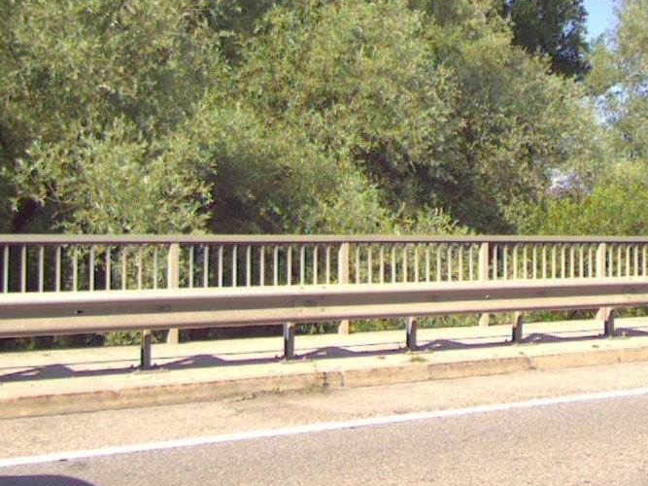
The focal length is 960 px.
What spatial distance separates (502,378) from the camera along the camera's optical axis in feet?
28.2

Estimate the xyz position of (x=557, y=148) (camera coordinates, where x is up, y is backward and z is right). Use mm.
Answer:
(2327, -24380, 5901)

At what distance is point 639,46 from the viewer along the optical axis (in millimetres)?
33963

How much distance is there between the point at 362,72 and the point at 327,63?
0.95 meters

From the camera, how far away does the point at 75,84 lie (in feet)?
37.7

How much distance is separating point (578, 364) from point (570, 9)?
62126 mm

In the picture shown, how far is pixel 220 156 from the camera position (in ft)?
51.5

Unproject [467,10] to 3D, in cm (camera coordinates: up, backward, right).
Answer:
(658, -2792, 421)

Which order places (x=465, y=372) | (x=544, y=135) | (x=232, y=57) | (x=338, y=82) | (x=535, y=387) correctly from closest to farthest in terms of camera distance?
(x=535, y=387) → (x=465, y=372) → (x=338, y=82) → (x=232, y=57) → (x=544, y=135)

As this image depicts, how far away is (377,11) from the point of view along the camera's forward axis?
17419mm

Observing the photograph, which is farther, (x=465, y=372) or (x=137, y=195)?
(x=137, y=195)

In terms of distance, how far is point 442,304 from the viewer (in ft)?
29.2

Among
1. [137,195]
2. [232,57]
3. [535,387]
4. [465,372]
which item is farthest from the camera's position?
[232,57]

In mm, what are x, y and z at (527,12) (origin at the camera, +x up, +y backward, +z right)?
(14228, -61111, 12983)

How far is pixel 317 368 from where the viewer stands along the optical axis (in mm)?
8076

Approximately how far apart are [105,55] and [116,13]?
119 centimetres

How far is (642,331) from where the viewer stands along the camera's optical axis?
1091 cm

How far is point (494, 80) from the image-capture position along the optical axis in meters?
23.0

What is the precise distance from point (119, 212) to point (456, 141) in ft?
46.4

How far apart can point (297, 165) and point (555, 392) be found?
8.24 meters

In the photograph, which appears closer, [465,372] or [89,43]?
[465,372]

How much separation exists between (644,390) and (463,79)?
1556cm

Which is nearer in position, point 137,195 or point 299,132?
point 137,195
